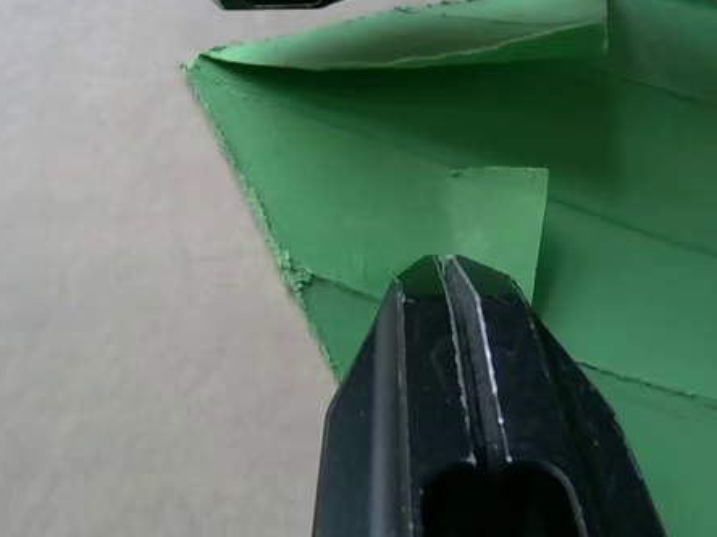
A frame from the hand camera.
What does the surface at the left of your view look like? Plain, pale greyish-beige
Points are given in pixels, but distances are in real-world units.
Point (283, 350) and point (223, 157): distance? 37mm
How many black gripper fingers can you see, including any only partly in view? Two
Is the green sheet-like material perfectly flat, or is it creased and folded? Creased and folded
